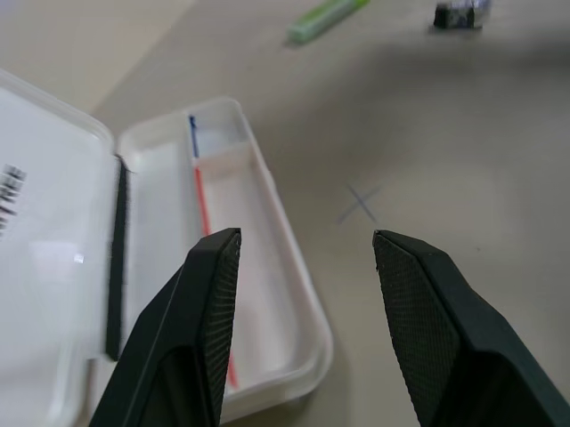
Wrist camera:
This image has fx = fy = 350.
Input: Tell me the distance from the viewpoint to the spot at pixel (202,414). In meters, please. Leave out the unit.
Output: 0.065
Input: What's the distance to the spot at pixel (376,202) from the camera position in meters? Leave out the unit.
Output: 0.184
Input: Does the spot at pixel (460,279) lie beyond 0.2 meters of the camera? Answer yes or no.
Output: no
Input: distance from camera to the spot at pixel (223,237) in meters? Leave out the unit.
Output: 0.095
